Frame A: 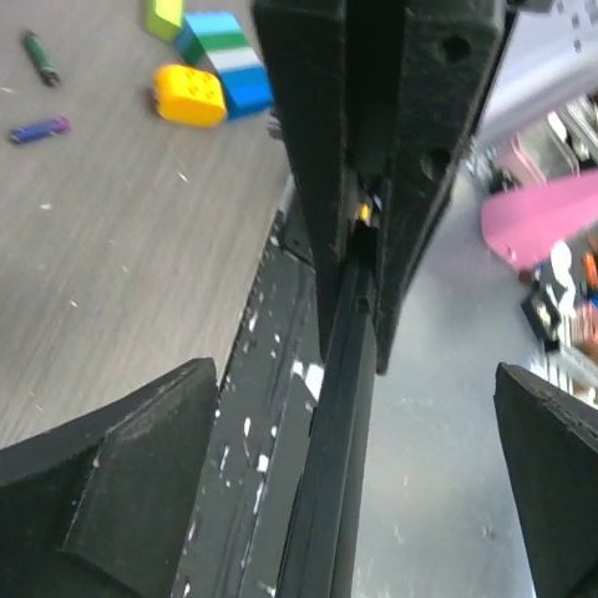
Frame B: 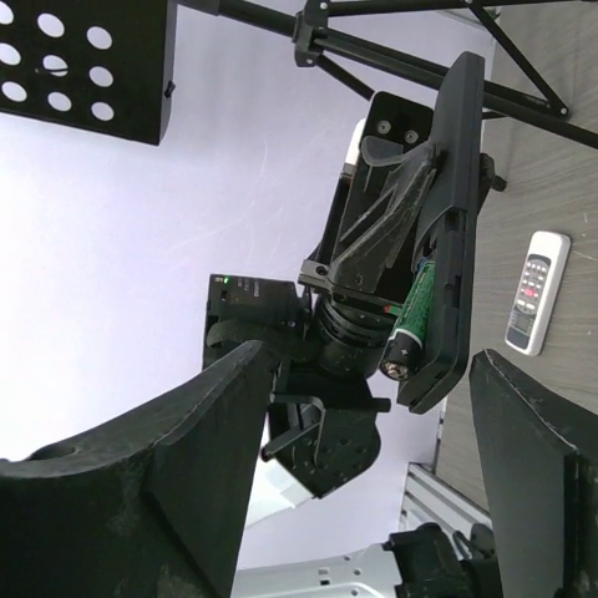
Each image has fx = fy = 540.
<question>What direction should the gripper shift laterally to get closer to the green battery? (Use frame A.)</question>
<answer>left</answer>
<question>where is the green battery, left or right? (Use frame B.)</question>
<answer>right</answer>
